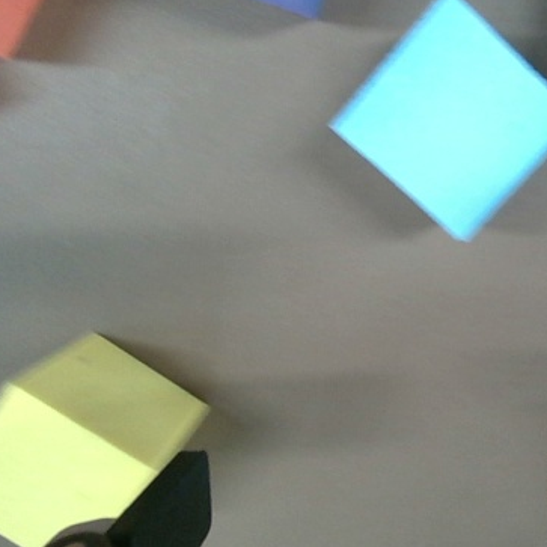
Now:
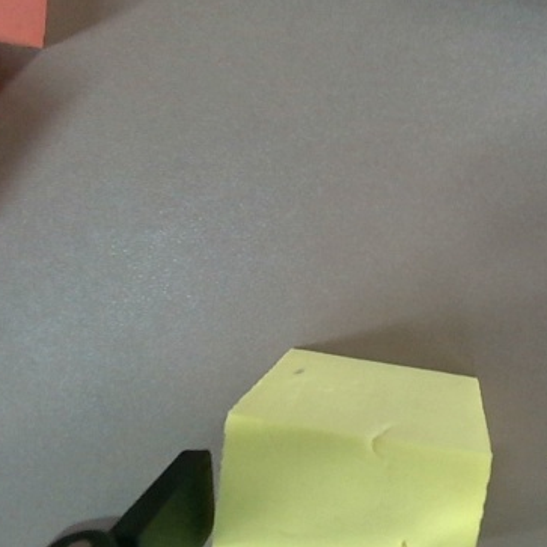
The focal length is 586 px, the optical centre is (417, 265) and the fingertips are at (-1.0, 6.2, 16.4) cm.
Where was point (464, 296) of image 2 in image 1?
[220, 355]
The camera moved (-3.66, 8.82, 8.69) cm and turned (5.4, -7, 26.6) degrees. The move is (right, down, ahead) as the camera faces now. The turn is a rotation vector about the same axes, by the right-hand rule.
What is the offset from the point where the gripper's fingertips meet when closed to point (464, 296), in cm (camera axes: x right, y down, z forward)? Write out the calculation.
Same point in image 1: (220, 355)
Lens distortion: small
Corrected for the turn = (220, 355) rotated by (-5.4, 7, -26.6) degrees = (363, 470)
Shift in y = 470 - 296 = 174 px
Pixels from centre = 470 - 265 = 205 px
Depth = (focal length × move down - pixels from centre × move ahead) / shift = (586 × 8.82 - 205 × 8.69) / 174 = (5168.52 - 1781.45) / 174 = 3387.07 / 174 = 19.5 cm
Right of the camera = (x - centre x) × depth / focal length = (464 - 417) × 19.5 / 586 = 1.6 cm
Down from the camera = (y - centre y) × depth / focal length = (296 - 265) × 19.5 / 586 = 1.0 cm
Offset = (right, down, depth) - fingertips = (1.6, 1.0, 19.5) - (-1.0, 6.2, 16.4) = (2.6, -5.2, 3.1) cm
Between the fingers? no
